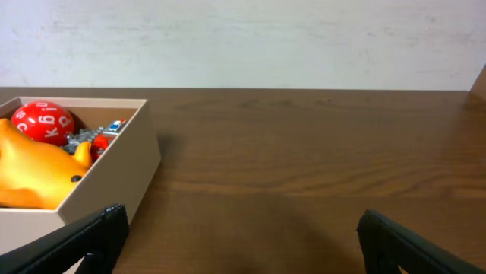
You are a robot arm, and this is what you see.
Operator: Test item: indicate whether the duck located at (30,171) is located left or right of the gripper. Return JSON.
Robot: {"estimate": "left"}
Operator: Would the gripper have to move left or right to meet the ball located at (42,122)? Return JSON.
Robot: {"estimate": "left"}
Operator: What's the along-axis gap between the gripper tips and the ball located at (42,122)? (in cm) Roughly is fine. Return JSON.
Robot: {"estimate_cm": 21}
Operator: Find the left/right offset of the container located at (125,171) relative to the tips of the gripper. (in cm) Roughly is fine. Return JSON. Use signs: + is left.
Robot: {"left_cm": 13}
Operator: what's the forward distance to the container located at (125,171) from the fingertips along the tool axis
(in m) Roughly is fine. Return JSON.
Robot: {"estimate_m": 0.16}
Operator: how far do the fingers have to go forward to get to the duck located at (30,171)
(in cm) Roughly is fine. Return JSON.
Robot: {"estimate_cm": 13}
